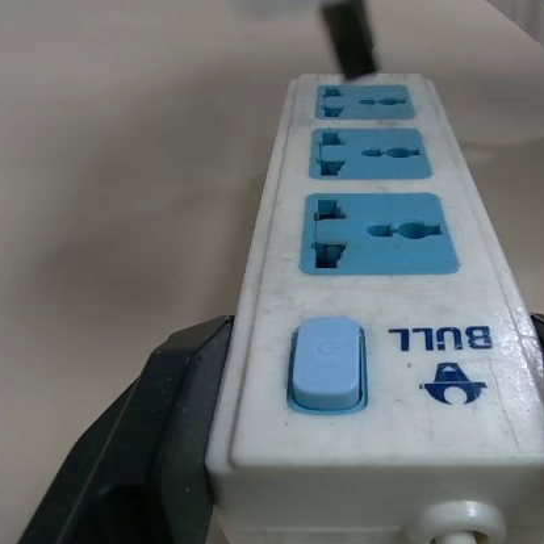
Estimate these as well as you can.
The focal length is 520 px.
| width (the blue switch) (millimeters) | 11 |
